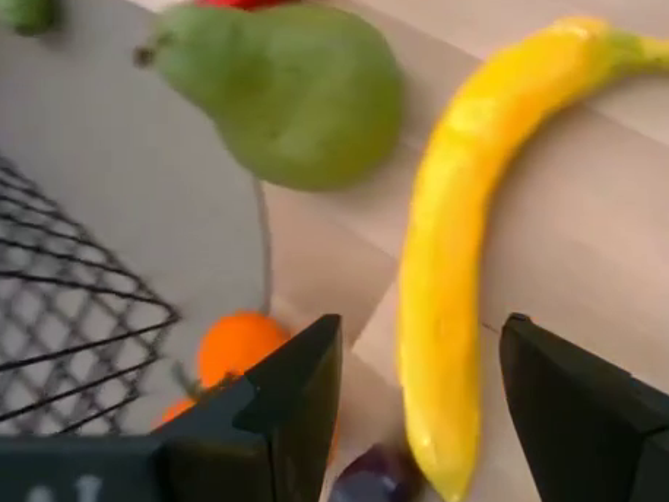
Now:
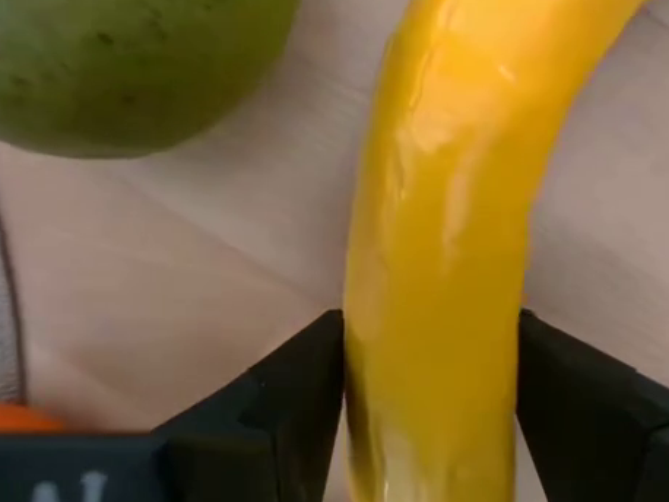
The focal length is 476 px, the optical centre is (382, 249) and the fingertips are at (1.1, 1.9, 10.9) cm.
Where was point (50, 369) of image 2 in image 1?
[279, 303]
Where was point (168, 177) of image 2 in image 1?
[347, 210]
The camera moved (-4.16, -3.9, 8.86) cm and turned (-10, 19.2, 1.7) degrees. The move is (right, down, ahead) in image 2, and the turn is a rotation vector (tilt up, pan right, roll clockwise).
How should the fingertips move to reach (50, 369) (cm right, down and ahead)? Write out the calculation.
Same point in image 1: (279, 303)
Lens distortion: small
Without the rotation = (279, 303) rotated by (10, -19.2, -1.7) degrees = (93, 227)
Parallax in y = 227 − 369 = -142 px
Pixels from centre = 227 − 249 = -22 px
Depth = (focal length × move down − pixels from centre × move ahead) / parallax = (476 × (-3.9) − (-22) × 8.86) / (-142) = (-1856.4 − (-194.92)) / (-142) = -1661.48 / (-142) = 11.7 cm
Right of the camera = (x − centre x) × depth / focal length = (50 − 382) × 11.7 / 476 = -8.2 cm
Down from the camera = (y − centre y) × depth / focal length = (369 − 249) × 11.7 / 476 = 2.9 cm
From the fingertips = (right, down, depth) − fingertips = (-8.2, 2.9, 11.7) − (1.1, 1.9, 10.9) = (-9.3, 1.0, 0.8) cm
Between the fingers? no
